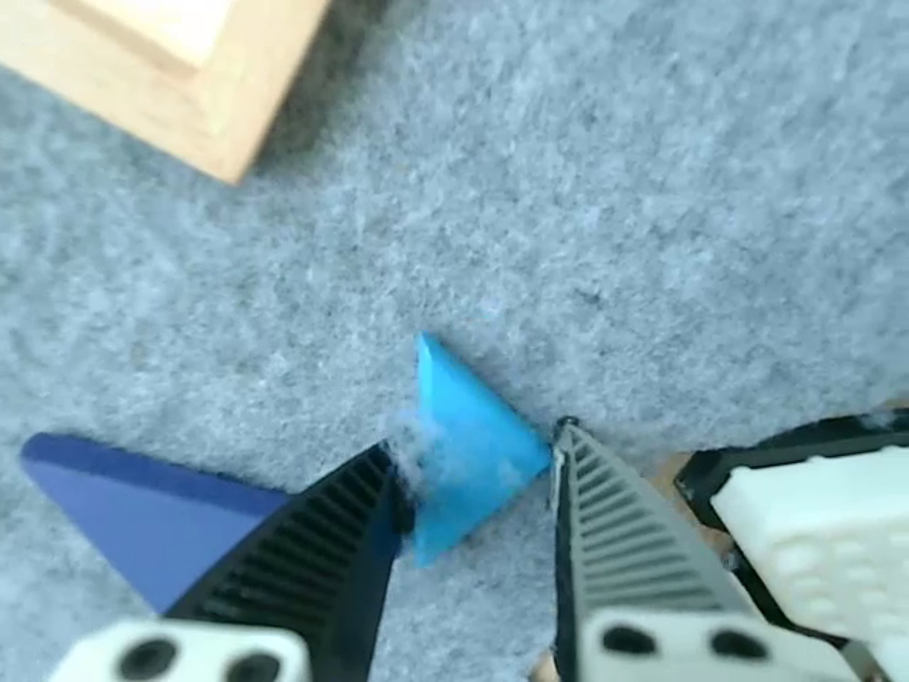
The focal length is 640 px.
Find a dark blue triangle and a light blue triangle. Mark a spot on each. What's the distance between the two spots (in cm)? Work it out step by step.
Dark blue triangle: at (142, 505), depth ≈ 10.9 cm
Light blue triangle: at (459, 426), depth ≈ 10.8 cm
Gap across the image ≈ 5.5 cm
Depth gap = 10.9 - 10.8 = 0.1 cm
Straight-line distance = √(gap across the image² + depth gap²) = √(5.5² + 0.1²) = 5.5 cm
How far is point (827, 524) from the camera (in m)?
0.116
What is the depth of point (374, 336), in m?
0.107
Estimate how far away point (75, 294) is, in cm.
9.9
